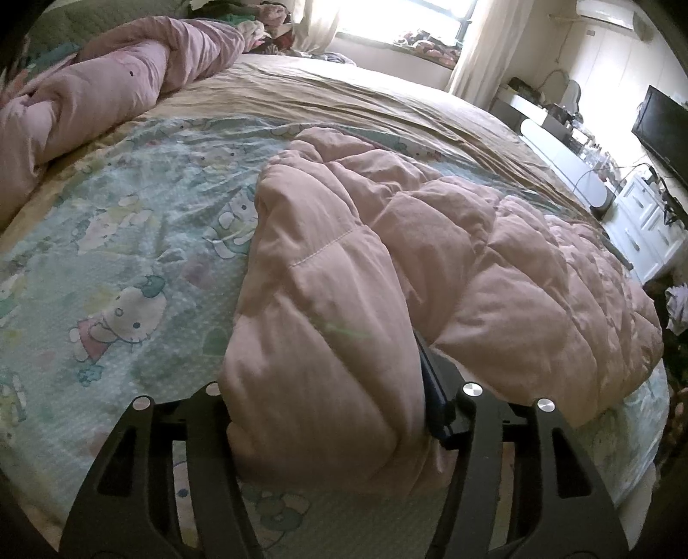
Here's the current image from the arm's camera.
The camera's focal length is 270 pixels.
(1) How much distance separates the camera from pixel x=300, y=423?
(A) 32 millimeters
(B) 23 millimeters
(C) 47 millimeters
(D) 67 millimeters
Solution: (D) 67 millimeters
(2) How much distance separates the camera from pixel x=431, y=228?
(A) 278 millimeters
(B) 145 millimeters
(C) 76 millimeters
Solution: (B) 145 millimeters
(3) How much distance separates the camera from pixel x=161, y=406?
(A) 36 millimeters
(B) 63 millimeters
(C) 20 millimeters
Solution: (B) 63 millimeters
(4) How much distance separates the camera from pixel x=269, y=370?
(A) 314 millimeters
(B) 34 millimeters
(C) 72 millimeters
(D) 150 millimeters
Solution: (C) 72 millimeters
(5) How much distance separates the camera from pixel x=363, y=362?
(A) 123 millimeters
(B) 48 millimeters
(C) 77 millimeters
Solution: (C) 77 millimeters
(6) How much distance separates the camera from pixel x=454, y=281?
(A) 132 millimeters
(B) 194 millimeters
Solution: (A) 132 millimeters
